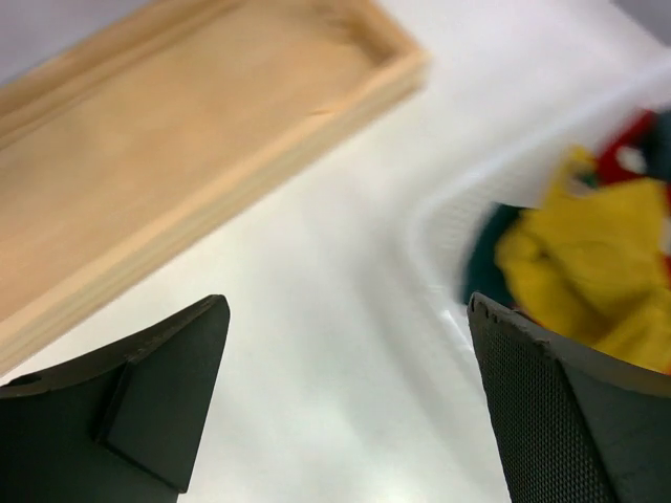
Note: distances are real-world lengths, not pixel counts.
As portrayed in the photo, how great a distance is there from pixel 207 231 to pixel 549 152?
30.9 cm

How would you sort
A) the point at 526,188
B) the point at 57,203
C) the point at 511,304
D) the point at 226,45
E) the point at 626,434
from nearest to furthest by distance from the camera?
the point at 626,434 < the point at 511,304 < the point at 526,188 < the point at 57,203 < the point at 226,45

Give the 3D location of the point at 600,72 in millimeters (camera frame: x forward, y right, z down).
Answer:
(431, 276, -191)

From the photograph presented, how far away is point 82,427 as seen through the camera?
0.231 ft

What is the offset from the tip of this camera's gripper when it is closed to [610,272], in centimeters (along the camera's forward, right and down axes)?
(10.5, 16.8, -0.6)

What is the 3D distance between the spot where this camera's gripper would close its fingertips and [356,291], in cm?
22.8

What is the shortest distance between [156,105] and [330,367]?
0.334 meters

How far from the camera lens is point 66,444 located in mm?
67

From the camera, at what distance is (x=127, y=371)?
3.31 inches

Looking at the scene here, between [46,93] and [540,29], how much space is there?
0.537 metres

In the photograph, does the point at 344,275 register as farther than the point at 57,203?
No

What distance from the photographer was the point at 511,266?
0.955ft

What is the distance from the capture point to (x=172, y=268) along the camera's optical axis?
1.286 feet

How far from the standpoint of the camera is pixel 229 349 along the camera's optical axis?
0.367 meters

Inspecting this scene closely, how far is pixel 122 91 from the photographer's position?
44.9 centimetres

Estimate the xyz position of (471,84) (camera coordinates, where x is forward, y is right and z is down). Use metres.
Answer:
(0.436, 0.139, -0.180)

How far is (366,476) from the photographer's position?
0.332 meters

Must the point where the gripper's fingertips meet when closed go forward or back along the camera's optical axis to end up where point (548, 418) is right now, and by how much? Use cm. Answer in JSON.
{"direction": "back", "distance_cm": 6.0}

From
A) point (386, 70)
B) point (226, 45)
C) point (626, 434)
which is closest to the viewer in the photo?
point (626, 434)

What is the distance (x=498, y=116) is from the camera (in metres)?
0.422

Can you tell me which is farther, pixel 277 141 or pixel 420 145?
pixel 420 145

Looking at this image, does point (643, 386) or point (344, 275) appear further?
point (344, 275)

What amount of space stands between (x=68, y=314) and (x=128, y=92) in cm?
24.8

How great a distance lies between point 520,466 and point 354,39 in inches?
17.52

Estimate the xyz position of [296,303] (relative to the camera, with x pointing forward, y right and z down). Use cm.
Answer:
(37.6, -4.1, 4.7)

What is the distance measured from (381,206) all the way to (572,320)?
19.1cm

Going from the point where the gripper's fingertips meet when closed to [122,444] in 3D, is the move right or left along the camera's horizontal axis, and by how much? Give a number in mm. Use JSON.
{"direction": "left", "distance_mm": 46}
